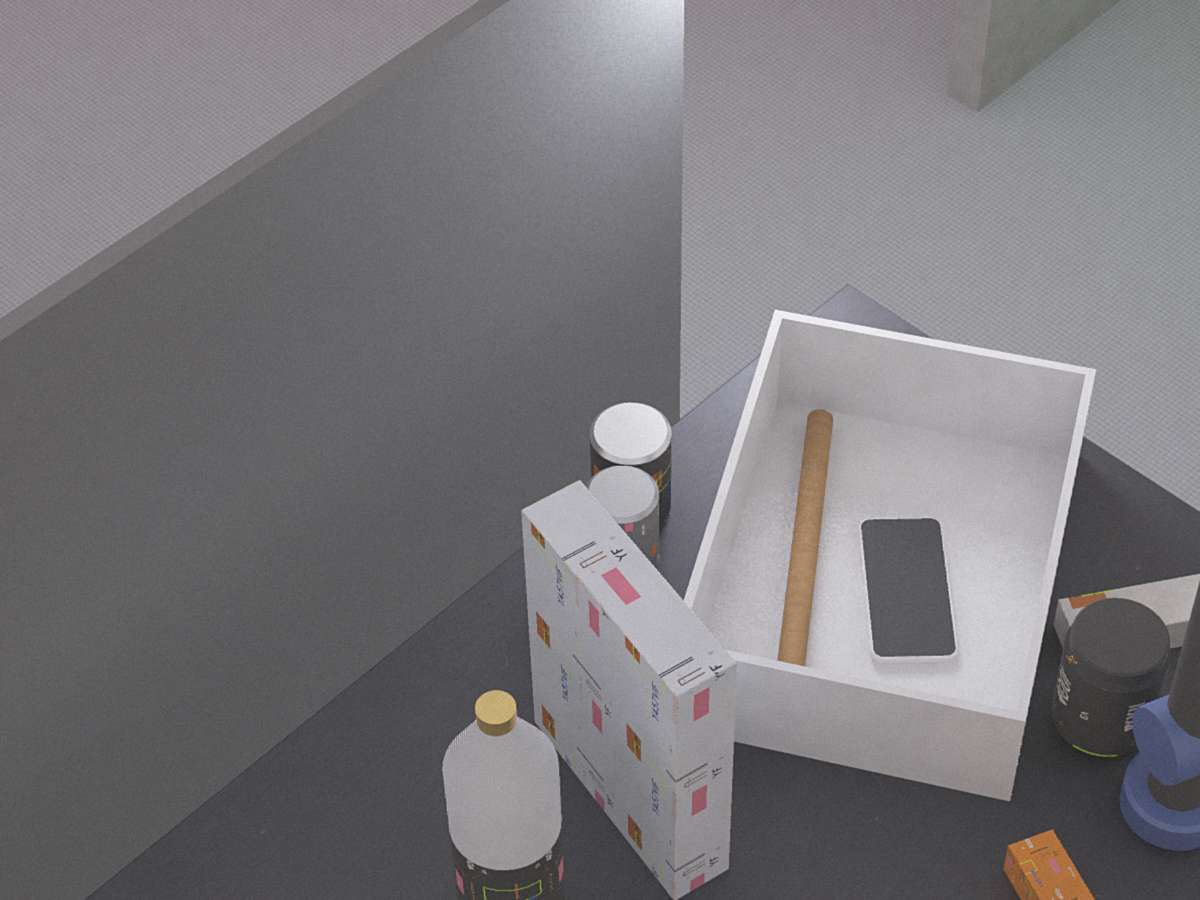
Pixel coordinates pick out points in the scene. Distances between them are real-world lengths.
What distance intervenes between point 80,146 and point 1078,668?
2147mm

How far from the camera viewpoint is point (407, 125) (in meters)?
2.316

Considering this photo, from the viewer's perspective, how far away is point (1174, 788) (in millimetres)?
2128

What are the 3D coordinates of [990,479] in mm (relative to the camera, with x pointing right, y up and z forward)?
(367, -28, 2427)

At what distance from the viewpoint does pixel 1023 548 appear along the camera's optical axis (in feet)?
7.785

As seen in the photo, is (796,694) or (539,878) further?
(796,694)

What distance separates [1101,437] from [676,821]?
1.551 m

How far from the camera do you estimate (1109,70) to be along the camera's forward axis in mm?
3914

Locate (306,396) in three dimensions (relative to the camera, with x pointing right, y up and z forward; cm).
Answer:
(-27.6, 5.0, 242.9)

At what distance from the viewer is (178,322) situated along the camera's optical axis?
2225 millimetres

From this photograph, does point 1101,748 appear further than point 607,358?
No

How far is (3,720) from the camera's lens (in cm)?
235.0

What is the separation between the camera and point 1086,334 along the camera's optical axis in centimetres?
356.4

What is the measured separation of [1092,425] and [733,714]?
1589mm

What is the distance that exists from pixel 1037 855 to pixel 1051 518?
1.277 ft

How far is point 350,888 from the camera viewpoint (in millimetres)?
2156

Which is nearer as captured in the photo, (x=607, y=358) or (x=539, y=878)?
(x=539, y=878)
